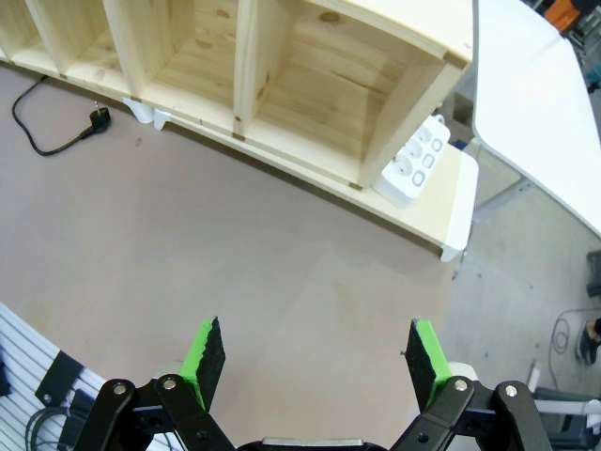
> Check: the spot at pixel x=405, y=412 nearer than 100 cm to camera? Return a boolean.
true
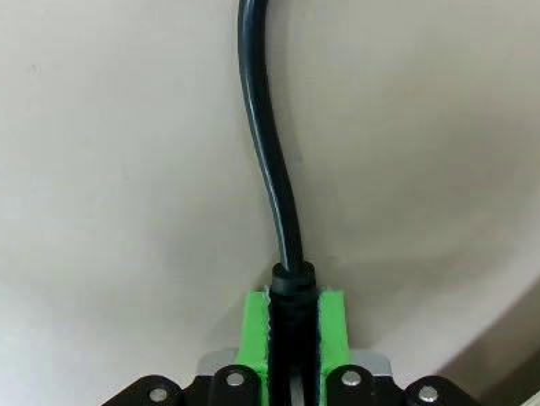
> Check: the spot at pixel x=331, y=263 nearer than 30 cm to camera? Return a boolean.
true
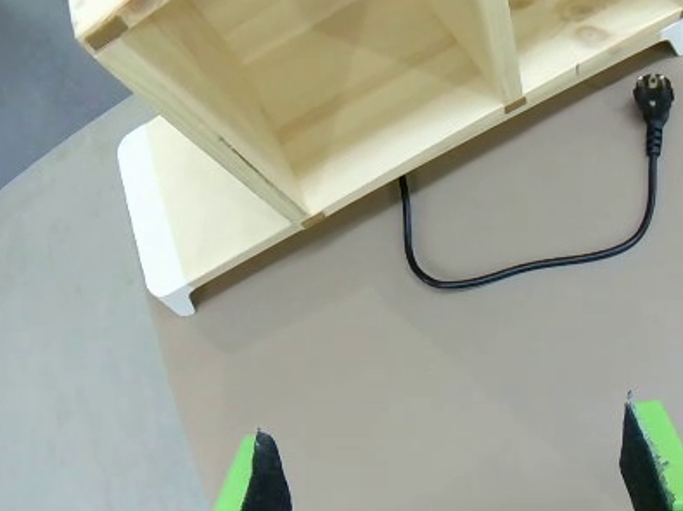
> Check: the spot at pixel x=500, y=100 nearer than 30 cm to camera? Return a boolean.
false
